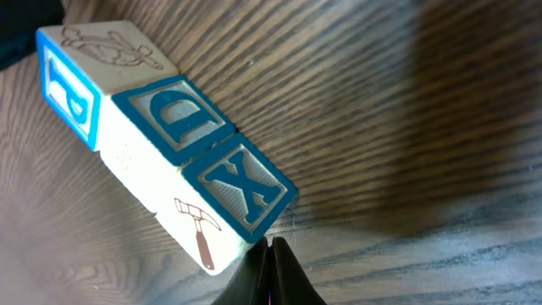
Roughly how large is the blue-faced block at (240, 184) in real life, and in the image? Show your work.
Actual span ≈ 2.9 cm
Endpoints: (208, 152), (275, 219)
Span in the image = √((275 - 208)² + (219 - 152)²) = 95 px
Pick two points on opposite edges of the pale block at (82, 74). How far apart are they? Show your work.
Actual span ≈ 4.1 cm
Endpoints: (51, 106), (134, 25)
Span in the image = √((134 - 51)² + (106 - 25)²) = 116 px
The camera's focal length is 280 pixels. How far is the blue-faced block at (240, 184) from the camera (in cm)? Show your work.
Distance = focal length · actual span / span in the image = 280 · 2.9 / 95 = 8.5 cm
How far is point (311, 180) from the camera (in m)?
0.092
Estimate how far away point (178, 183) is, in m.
0.078
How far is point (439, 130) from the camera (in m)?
0.065
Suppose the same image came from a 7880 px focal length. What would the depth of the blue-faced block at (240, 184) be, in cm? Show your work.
Distance = focal length · actual span / span in the image = 7880 · 2.9 / 95 = 240.5 cm
